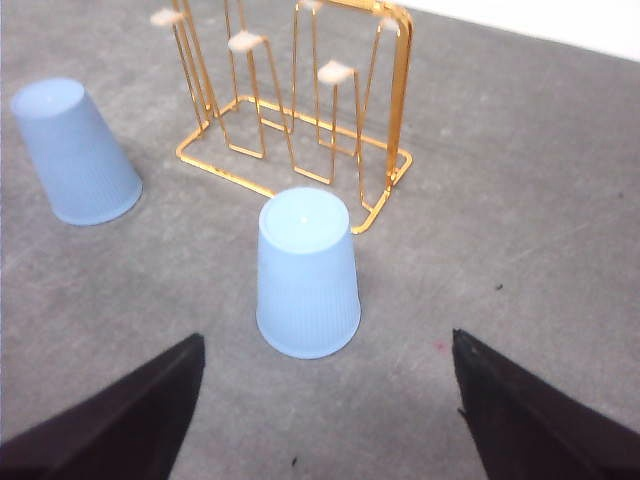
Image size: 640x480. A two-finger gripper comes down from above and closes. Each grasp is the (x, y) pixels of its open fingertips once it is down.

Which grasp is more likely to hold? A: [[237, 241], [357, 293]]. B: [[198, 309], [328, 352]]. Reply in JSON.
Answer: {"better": "A", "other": "misses"}

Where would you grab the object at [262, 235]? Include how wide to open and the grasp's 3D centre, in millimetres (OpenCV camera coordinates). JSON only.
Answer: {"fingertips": [[241, 264], [367, 257]], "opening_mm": 83, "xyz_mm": [-15, 14, 295]}

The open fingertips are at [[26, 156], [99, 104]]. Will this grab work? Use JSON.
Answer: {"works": true}

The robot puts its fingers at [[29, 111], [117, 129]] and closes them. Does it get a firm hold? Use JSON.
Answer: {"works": true}

